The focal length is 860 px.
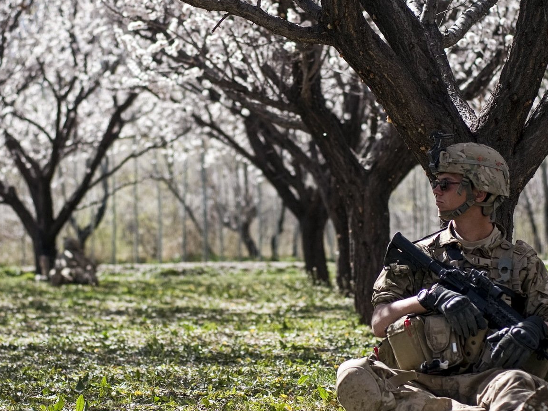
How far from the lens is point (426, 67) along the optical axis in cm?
612

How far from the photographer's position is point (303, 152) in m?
14.8

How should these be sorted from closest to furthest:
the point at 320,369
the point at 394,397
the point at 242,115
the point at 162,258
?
the point at 394,397 → the point at 320,369 → the point at 242,115 → the point at 162,258

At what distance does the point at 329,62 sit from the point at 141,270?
56.1 ft

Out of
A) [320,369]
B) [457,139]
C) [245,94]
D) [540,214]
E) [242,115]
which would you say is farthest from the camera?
[540,214]

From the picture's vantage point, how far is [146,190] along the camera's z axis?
174 feet

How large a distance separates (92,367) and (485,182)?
13.8 feet

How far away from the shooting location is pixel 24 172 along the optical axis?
22298mm

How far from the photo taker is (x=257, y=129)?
1689 cm

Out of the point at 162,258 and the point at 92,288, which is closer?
the point at 92,288

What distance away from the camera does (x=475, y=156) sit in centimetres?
529

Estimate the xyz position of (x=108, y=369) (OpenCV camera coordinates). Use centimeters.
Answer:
(-148, 147, 764)

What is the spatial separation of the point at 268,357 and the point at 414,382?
3.37 metres

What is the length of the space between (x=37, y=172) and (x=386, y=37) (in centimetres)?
1719

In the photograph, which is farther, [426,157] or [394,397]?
[426,157]

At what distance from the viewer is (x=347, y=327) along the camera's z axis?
10.5m

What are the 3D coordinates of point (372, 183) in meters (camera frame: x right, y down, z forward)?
(1.20, -0.27, 10.47)

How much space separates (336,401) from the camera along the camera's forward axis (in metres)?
5.83

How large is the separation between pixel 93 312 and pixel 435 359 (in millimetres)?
9296

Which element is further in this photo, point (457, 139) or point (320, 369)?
point (320, 369)

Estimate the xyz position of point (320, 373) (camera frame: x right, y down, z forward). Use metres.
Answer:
(0.38, 1.39, 7.13)

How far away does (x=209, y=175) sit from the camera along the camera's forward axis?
48.4 metres

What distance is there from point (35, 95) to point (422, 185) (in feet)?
113
